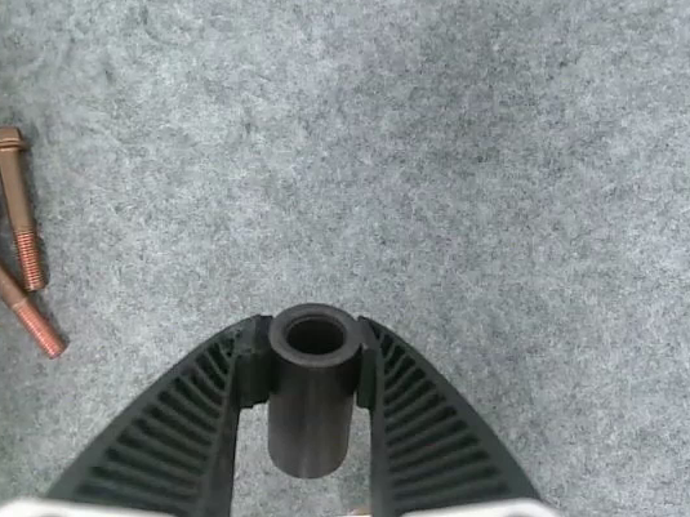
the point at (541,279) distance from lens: 26.1 centimeters
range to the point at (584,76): 25.8 centimeters
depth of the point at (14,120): 27.4 centimeters
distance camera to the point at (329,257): 26.7 centimeters
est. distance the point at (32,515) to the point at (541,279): 22.8 centimeters
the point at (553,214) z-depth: 26.0 centimeters
